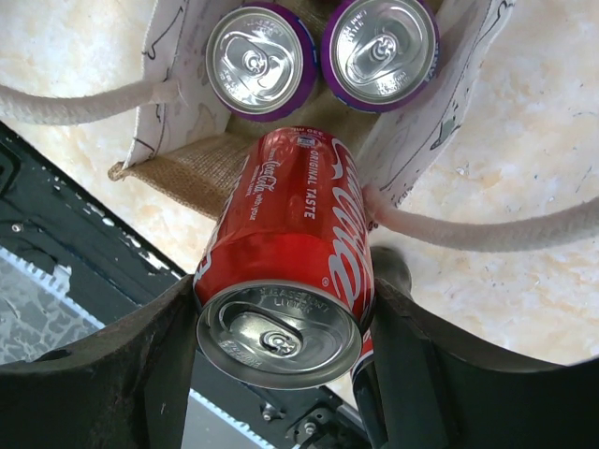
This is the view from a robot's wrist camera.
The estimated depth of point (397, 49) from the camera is 187 mm.
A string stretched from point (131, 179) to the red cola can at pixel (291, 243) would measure 296 mm.
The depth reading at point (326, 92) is 303 mm.
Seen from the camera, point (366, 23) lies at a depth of 185 mm.
